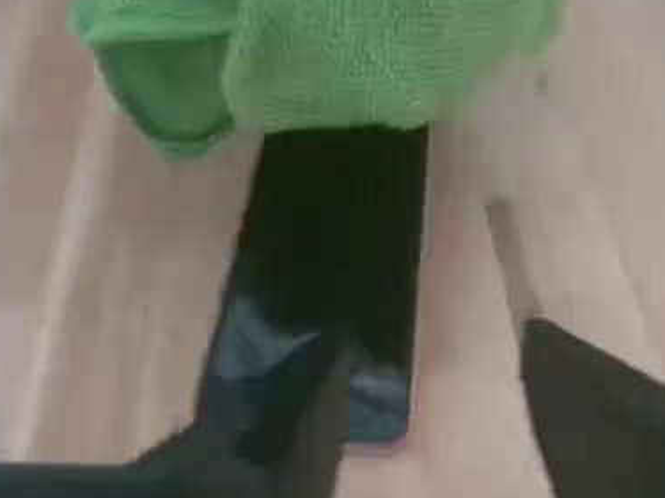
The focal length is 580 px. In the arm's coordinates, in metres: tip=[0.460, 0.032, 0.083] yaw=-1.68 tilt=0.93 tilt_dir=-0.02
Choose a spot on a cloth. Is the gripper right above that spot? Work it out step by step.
Cloth: at (323, 13)
Spot straight below the gripper: (447, 451)
Offset right in the image ~ -0.020 m
Offset up in the image ~ 0.066 m
Image right, in the arm's axes = (cos(yaw), sin(yaw)) = (cos(-1.68), sin(-1.68)) = (-0.109, -0.994)
Image up, in the arm's axes = (-sin(yaw), cos(yaw)) = (0.994, -0.109)
Move = offset right * image right + offset up * image up = -0.020 * (-0.109, -0.994) + 0.066 * (0.994, -0.109) = (0.068, 0.013) m
New position = tip + move = (0.460, 0.032) + (0.068, 0.013) = (0.528, 0.045) m
Distance to move = sqrt(0.068**2 + 0.013**2) = 0.069 m
Lined up (within 0.02 m)? 0.069 >= 0.02, so no
